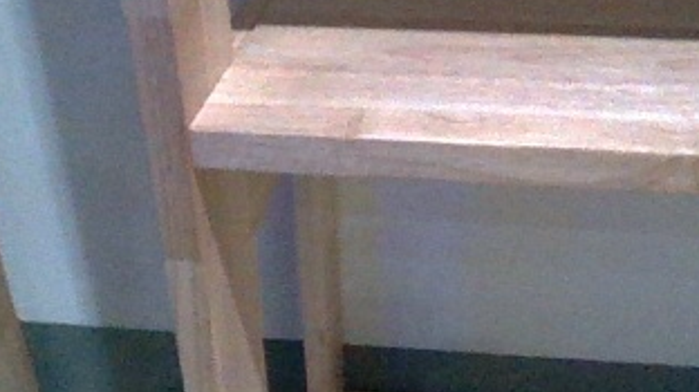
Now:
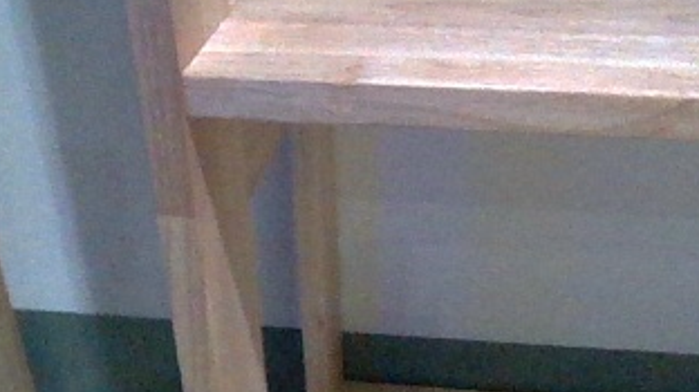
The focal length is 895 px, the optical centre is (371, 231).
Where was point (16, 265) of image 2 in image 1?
[22, 278]
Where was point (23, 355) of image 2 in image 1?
[29, 366]
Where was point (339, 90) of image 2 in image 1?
[341, 144]
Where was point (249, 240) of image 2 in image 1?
[253, 276]
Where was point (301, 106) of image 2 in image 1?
[303, 159]
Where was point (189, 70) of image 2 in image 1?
[195, 124]
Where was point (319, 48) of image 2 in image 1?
[320, 99]
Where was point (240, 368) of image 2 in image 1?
out of view
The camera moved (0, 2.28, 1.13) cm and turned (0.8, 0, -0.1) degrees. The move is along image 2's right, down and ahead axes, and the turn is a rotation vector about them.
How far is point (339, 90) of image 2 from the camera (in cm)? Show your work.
Match in image 1: (341, 144)
Lens distortion: small
Corrected for the turn = (341, 144) rotated by (-0.8, 0, 0.1) degrees = (341, 157)
Disparity in y = 157 − 90 = 67 px
Pixels from centre = 157 − 231 = -74 px
Depth = (focal length × move down − pixels from centre × move ahead) ÷ disparity = (895 × 2.28 − (-74) × 1.13) ÷ 67 = (2040.6 − (-83.62)) ÷ 67 = 2124.22 ÷ 67 = 31.7 cm
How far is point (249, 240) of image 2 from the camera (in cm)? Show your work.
Match in image 1: (253, 276)
Lens distortion: small
Corrected for the turn = (253, 276) rotated by (-0.8, 0, 0.1) degrees = (253, 288)
Disparity in y = 288 − 240 = 48 px
Pixels from centre = 288 − 231 = 57 px
Depth = (focal length × move down − pixels from centre × move ahead) ÷ disparity = (895 × 2.28 − 57 × 1.13) ÷ 48 = (2040.6 − 64.41) ÷ 48 = 1976.19 ÷ 48 = 41.2 cm
